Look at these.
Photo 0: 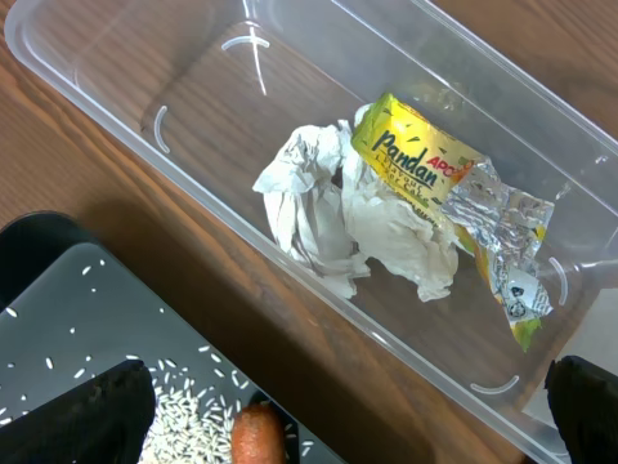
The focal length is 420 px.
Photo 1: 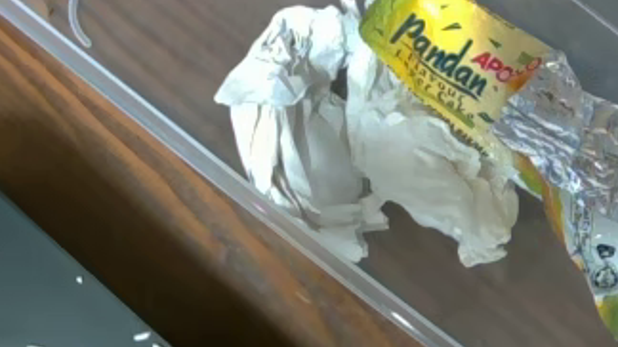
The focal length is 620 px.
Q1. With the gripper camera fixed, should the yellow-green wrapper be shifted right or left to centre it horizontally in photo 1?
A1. left

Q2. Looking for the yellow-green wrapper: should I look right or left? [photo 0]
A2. right

